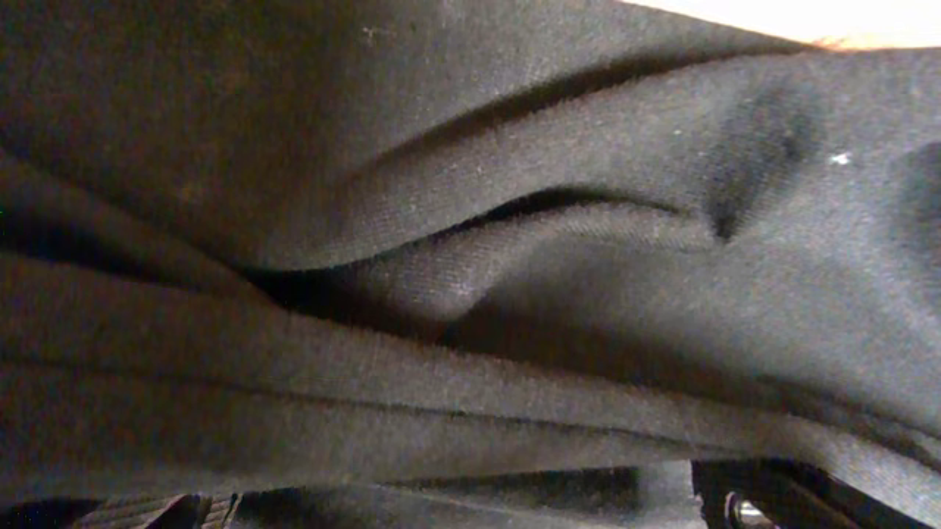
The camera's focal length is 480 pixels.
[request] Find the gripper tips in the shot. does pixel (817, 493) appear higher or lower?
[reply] lower
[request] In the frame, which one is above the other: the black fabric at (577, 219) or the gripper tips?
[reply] the black fabric at (577, 219)
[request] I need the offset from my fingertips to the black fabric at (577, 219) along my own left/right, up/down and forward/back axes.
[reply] 2.1 cm right, 4.0 cm up, 1.5 cm forward
